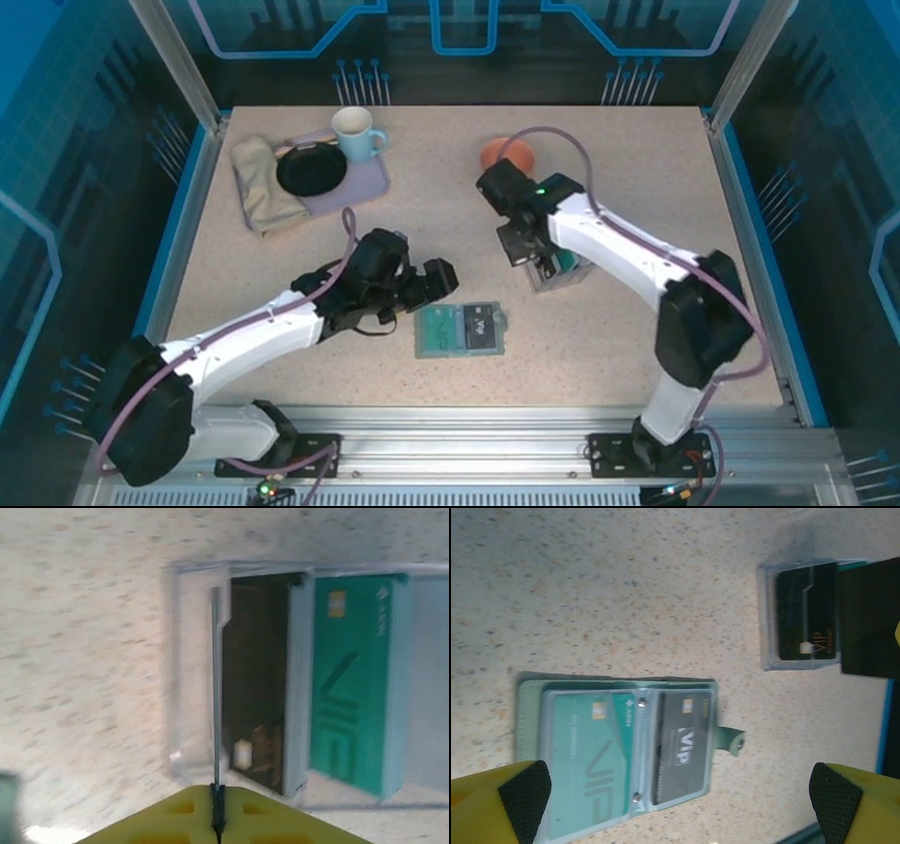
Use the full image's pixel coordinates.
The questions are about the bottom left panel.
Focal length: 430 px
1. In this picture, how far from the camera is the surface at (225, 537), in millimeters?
~206 millimeters.
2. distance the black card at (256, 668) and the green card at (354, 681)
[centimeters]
~3.9 centimeters.
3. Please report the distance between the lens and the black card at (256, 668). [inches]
~7.0 inches.
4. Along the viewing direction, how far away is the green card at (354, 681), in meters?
~0.171 meters.
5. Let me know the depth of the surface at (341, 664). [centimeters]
~17.6 centimeters.
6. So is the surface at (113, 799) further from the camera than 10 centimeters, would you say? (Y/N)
Y.
